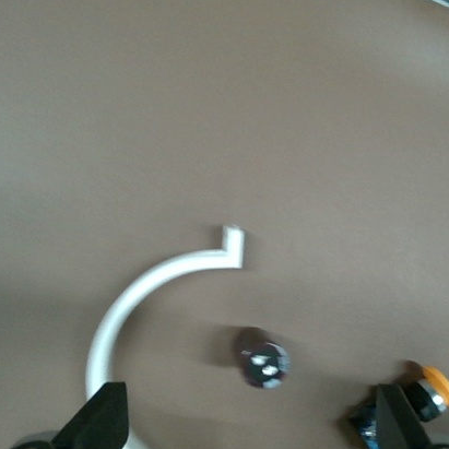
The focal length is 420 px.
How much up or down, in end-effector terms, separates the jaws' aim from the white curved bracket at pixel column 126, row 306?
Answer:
0.018 m up
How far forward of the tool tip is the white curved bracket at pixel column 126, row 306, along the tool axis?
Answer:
0.096 m
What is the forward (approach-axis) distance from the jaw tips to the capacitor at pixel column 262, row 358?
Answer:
0.092 m
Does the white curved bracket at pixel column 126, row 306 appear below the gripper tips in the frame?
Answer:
no
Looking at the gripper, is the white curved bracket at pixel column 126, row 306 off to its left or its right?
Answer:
left
